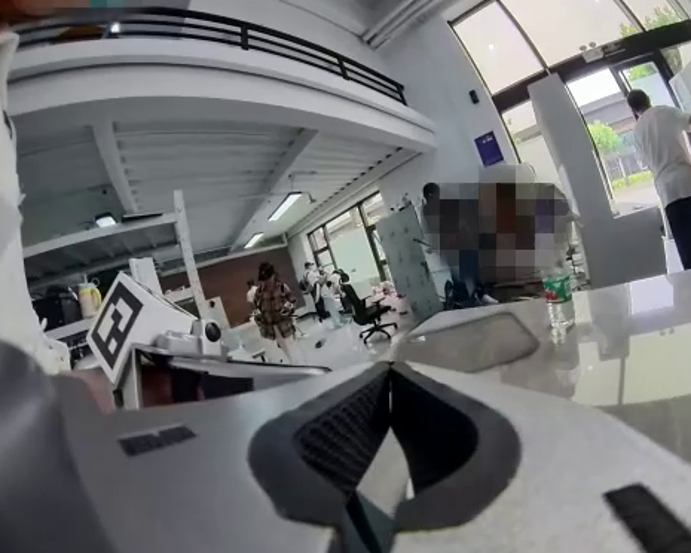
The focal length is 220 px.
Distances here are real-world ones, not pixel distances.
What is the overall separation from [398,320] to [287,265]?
356.6 centimetres

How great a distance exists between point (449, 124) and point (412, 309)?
3056 millimetres

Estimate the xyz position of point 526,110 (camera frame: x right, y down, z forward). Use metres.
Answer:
(2.482, -2.336, 1.986)

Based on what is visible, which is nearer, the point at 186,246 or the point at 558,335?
the point at 558,335

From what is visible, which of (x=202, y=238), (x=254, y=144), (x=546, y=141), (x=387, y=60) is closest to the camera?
(x=546, y=141)

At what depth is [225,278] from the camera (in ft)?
17.99

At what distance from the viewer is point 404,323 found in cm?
361.9

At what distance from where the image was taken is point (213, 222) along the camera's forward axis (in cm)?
414.7

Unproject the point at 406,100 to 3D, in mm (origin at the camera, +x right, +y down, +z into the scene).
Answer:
(923, -2972, 3002)

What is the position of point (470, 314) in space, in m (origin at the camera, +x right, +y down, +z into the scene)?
(0.416, 0.138, 0.681)

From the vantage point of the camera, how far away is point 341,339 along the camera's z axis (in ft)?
13.21

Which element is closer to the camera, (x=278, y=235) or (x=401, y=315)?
(x=401, y=315)

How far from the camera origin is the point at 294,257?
227.09 inches

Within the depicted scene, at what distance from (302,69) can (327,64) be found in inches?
45.55

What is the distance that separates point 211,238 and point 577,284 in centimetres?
663.1

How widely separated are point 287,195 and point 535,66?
13.625ft

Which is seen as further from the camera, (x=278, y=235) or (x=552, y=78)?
(x=278, y=235)

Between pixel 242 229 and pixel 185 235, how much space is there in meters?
3.81

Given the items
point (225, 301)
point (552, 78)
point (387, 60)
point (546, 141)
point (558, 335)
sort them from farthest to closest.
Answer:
point (225, 301), point (387, 60), point (546, 141), point (552, 78), point (558, 335)

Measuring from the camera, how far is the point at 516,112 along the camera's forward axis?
2099mm

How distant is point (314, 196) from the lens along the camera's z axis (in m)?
4.53

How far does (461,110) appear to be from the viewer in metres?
2.43

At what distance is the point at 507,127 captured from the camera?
2.25m
